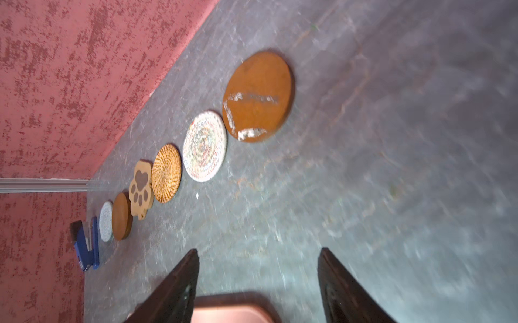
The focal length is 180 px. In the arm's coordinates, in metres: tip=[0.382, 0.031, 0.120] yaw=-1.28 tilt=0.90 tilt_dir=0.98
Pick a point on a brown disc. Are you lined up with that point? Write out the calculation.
Brown disc: pixel (258, 99)
Where the gripper would land if lowered vertically: (322, 228)
Gap right in the image ~ -0.064 m
Gap up in the image ~ 0.140 m
Image right, in the arm's axes = (cos(yaw), sin(yaw)) = (cos(-1.28), sin(-1.28)) = (0.287, -0.958)
Image up, in the arm's axes = (-sin(yaw), cos(yaw)) = (0.958, 0.287)
Move = gap right * image right + gap up * image up = -0.064 * (0.287, -0.958) + 0.140 * (0.958, 0.287) = (0.116, 0.101) m
Goal = tip + move = (0.382, 0.031) + (0.116, 0.101) = (0.498, 0.132) m
Length of the move = sqrt(0.116**2 + 0.101**2) = 0.154 m
Lined up (within 0.02 m)? 0.154 >= 0.02, so no
